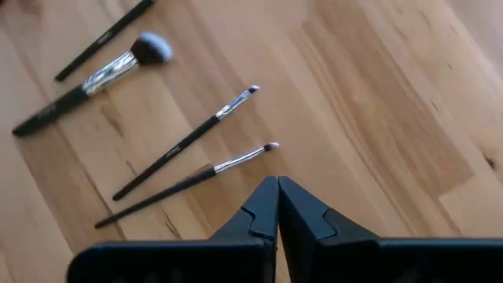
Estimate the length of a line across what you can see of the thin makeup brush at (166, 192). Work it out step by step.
Physical size ≈ 15.5 cm
Edges: (95, 225), (276, 142)
Size in pixels = √((276 - 95)² + (225 - 142)²) = 199 px
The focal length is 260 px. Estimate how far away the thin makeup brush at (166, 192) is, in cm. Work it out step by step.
Distance = focal length × physical size / size in pixels = 260 × 15.5 / 199 = 20.3 cm
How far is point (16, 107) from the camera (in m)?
0.210
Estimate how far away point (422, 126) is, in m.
0.192
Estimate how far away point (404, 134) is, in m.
0.192
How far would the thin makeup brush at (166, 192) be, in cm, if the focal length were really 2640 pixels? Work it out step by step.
Distance = focal length × physical size / size in pixels = 2640 × 15.5 / 199 = 205.6 cm
